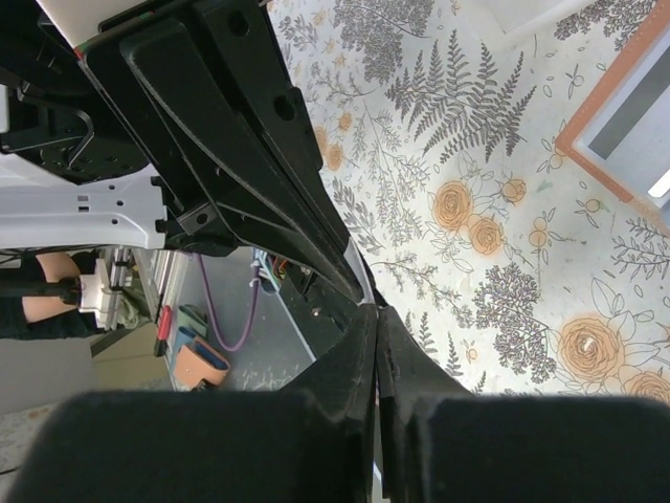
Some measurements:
Input: Tell me how far into the scene point (452, 159) sits, measured from the camera.
Output: The range from the camera to point (452, 159) is 0.354 meters.
Input: Tell me how far into the scene point (666, 105) sits, measured from the camera.
Output: The range from the camera to point (666, 105) is 0.216 meters.
Input: Tell me how far into the scene point (444, 139) sits, measured from the camera.
Output: The range from the camera to point (444, 139) is 0.361 meters.
Input: Tell me how far into the scene point (312, 326) sits, measured from the camera.
Output: The range from the camera to point (312, 326) is 0.514 meters.
Input: Tell me how far into the scene point (321, 114) sits, measured from the camera.
Output: The range from the camera to point (321, 114) is 0.509 meters.
Input: Tell me how far into the scene point (493, 70) sits, measured from the camera.
Output: The range from the camera to point (493, 70) is 0.323 meters.
Input: Point (651, 355) — depth?
Output: From the viewpoint of this photo, point (651, 355) is 0.235 meters away.
